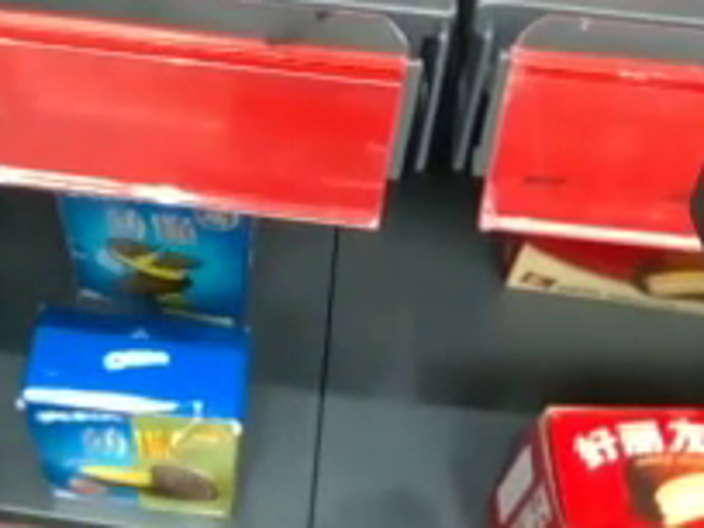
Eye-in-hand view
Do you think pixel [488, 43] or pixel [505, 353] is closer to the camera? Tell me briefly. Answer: Pretty sure it's pixel [488, 43].
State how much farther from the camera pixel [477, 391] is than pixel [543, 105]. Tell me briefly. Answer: The gap is 40.3 cm.
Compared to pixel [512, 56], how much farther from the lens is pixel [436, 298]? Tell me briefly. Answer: I'd say 43.2 cm.
